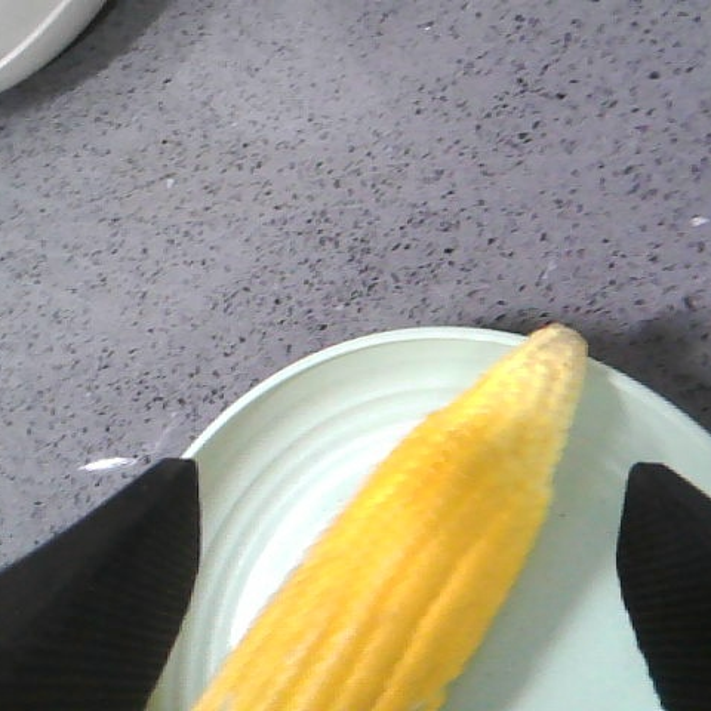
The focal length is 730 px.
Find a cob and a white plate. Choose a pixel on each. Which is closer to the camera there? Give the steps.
Cob: at (378, 621), depth ≈ 15.4 cm
White plate: at (286, 455), depth ≈ 20.2 cm
Compare the depths: 15.4 < 20.2
Answer: cob
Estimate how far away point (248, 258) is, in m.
0.244
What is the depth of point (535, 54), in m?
0.224
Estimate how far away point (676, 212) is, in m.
0.196
